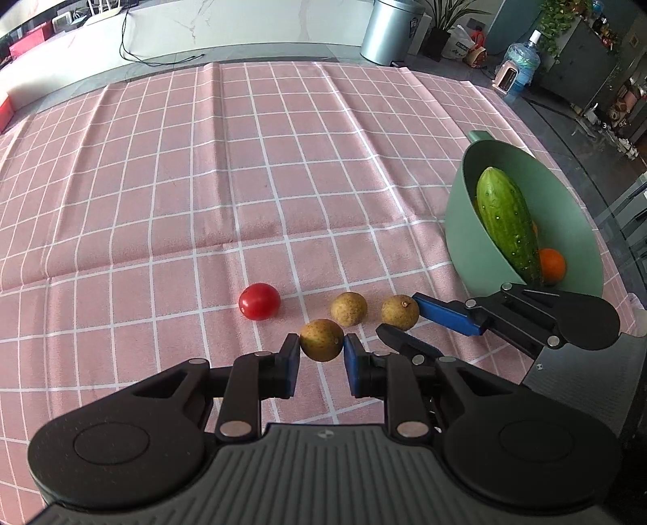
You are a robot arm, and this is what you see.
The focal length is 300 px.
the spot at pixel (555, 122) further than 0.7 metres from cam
yes
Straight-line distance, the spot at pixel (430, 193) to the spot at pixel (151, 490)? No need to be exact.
0.32 metres
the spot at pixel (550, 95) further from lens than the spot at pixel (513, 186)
yes
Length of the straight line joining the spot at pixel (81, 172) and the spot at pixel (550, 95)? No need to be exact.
3.49 metres
